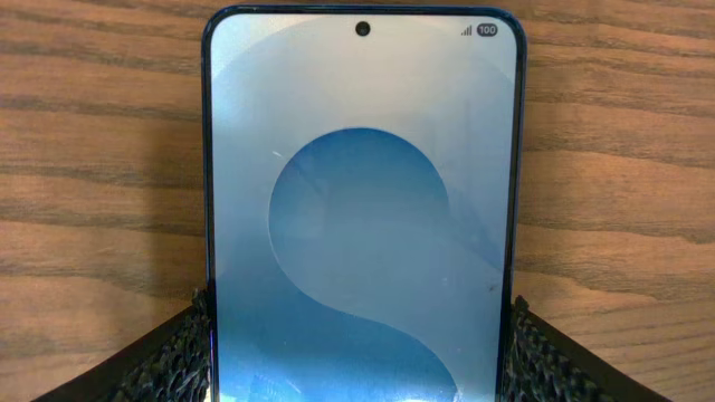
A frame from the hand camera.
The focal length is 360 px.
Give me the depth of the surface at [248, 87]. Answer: That's 8.3 centimeters.
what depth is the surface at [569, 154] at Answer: That's 11.2 centimeters.
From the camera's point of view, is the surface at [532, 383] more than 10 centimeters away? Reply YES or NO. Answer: NO.
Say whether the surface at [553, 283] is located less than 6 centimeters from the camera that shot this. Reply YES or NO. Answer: NO.
